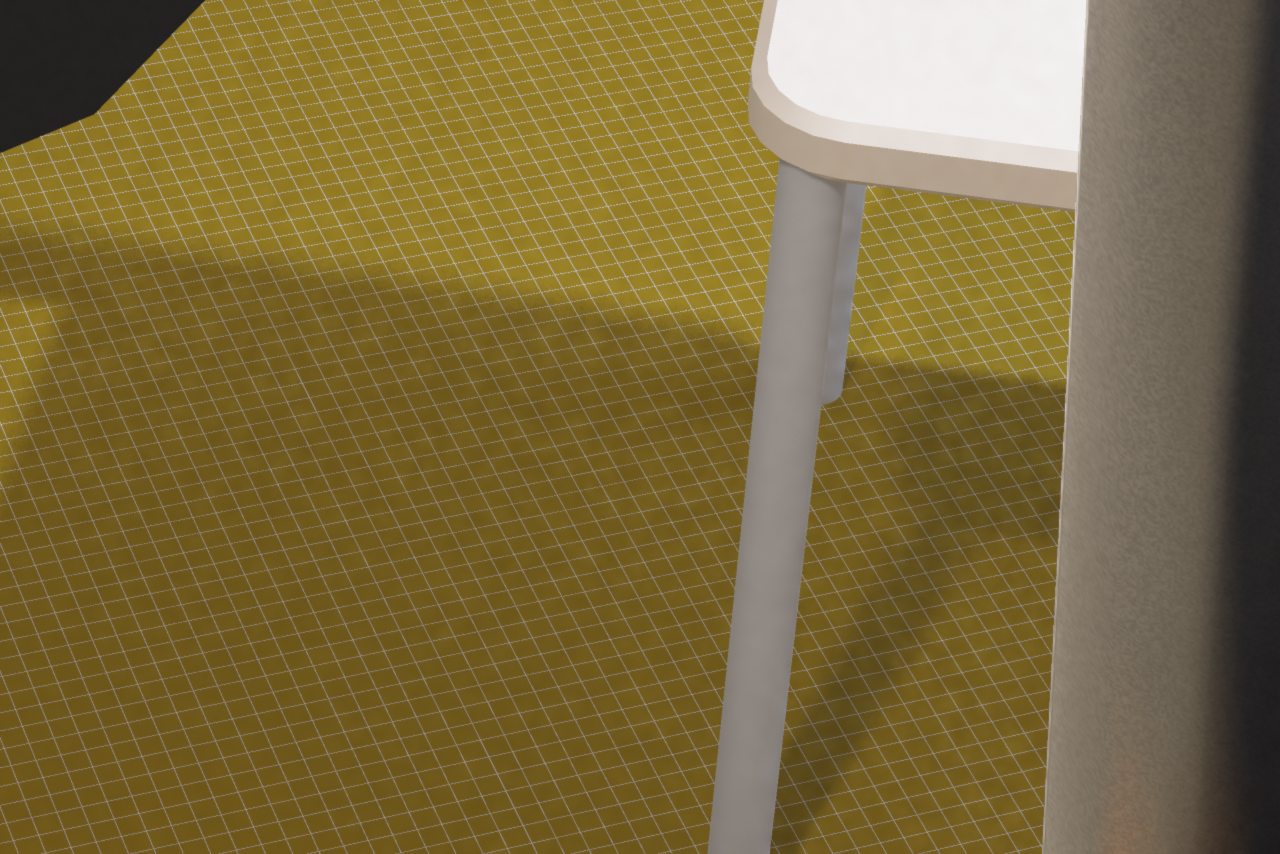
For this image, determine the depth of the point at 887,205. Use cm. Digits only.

264.4

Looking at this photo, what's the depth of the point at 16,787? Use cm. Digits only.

226.1

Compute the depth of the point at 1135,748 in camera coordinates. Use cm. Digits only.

69.7

